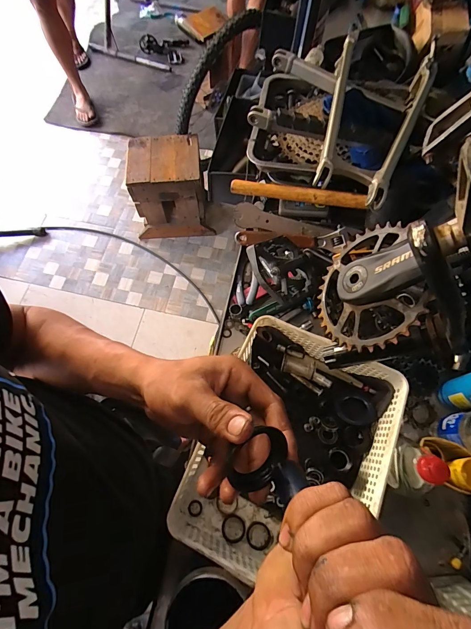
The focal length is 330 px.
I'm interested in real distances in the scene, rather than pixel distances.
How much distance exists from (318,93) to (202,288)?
0.99m

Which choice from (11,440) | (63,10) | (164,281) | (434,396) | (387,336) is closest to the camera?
(11,440)

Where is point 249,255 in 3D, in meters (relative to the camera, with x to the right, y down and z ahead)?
(0.021, -0.096, 0.525)

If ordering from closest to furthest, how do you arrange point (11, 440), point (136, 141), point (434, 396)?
point (11, 440) → point (434, 396) → point (136, 141)

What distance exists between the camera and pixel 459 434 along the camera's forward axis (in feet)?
1.51

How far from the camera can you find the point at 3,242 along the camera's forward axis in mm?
1597

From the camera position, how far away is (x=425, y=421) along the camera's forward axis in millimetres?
551

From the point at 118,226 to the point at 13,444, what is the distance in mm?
1604

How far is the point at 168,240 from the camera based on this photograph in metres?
1.66

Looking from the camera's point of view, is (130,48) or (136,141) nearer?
(136,141)

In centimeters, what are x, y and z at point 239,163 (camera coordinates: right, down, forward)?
(1.0, -46.2, 98.3)

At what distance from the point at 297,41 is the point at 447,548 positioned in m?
1.06

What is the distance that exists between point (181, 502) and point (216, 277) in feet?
3.83

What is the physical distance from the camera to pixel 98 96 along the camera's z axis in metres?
2.03

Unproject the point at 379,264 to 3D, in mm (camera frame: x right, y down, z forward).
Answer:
(136, -48, 315)

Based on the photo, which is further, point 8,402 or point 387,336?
point 387,336

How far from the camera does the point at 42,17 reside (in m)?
1.62

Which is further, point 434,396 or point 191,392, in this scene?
point 434,396

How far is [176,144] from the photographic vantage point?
1362 mm

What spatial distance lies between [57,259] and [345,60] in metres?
1.49

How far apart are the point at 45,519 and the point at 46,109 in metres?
2.37

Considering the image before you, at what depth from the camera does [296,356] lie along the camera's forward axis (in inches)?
21.97

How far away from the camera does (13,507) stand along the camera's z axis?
0.21 m
